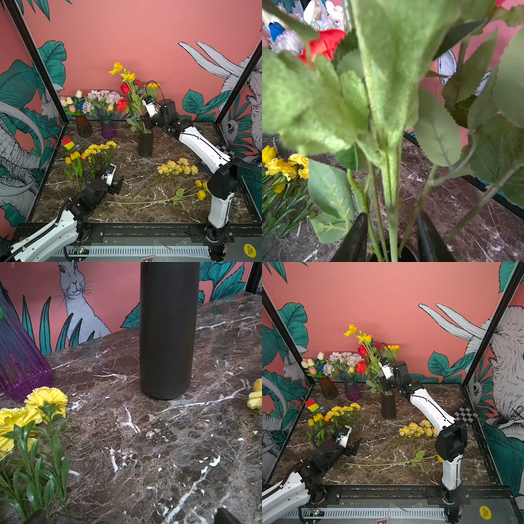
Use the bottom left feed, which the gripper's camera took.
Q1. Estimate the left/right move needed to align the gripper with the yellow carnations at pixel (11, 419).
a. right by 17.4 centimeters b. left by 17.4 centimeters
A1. b. left by 17.4 centimeters

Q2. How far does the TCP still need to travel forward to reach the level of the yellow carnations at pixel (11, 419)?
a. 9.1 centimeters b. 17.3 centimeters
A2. b. 17.3 centimeters

